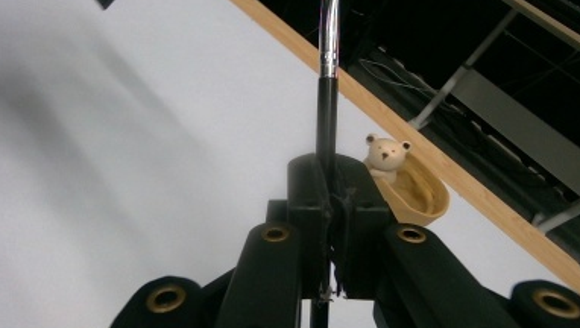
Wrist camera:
Question: closest to cam between the surface at [488, 202] and the slim black pen at [327, 116]? Format: JSON
Answer: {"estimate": "slim black pen at [327, 116]"}

Question: What's the camera depth reading for the surface at [486, 322], in mm? Format: JSON
Answer: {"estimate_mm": 49}

Question: What's the depth of the surface at [354, 22] in this frame, in mm? Format: JSON
Answer: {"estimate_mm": 1693}

Question: If you stretched a string from the slim black pen at [327, 116] straight to the surface at [488, 202], how long would it be, in mm? Format: JSON
Answer: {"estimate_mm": 467}

Question: Find the distance between the surface at [516, 155] and the camera. (Unit: mm) Format: JSON
Answer: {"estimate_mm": 1925}

Question: distance camera the surface at [230, 25]
(Unit: mm) Format: JSON
Answer: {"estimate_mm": 481}

Question: What's the depth of the surface at [378, 2] in this frame, in mm? Format: JSON
Answer: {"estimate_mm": 1550}

